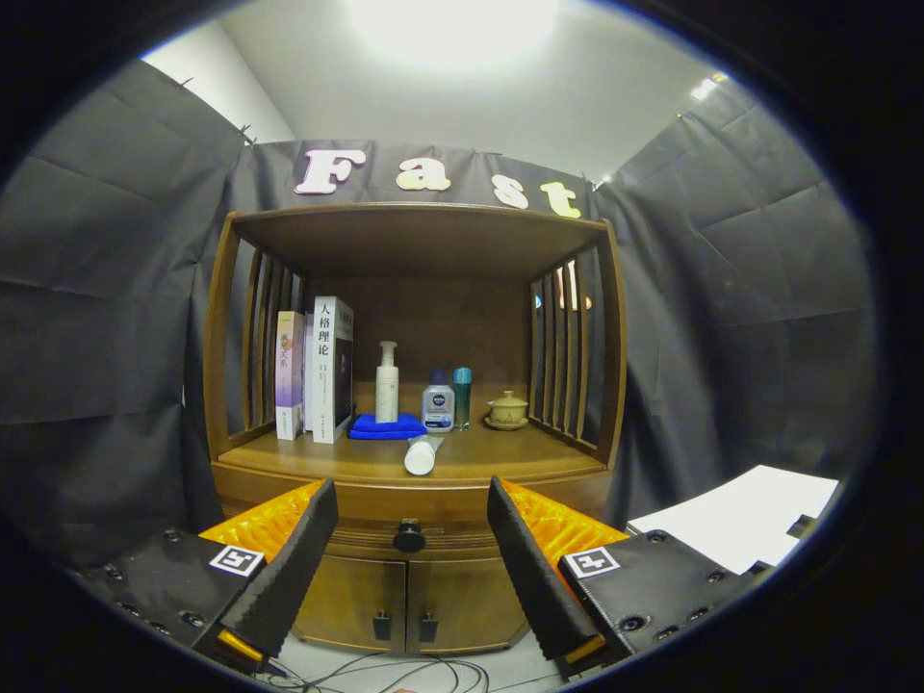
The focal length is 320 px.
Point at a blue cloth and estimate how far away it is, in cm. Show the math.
Location: (402, 429)
Opposite edges: (352, 426), (423, 426)
Span in the image = 423 - 352 = 71 px
Real span ≈ 12.2 cm
Distance = focal length · real span / span in the image = 320 · 12.2 / 71 = 55.0 cm
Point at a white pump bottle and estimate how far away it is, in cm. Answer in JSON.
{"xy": [386, 373], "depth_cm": 59.0}
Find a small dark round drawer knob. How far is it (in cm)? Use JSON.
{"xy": [407, 540], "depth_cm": 28.8}
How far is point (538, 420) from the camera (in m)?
0.63
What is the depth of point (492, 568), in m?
0.32
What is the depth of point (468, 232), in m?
0.45
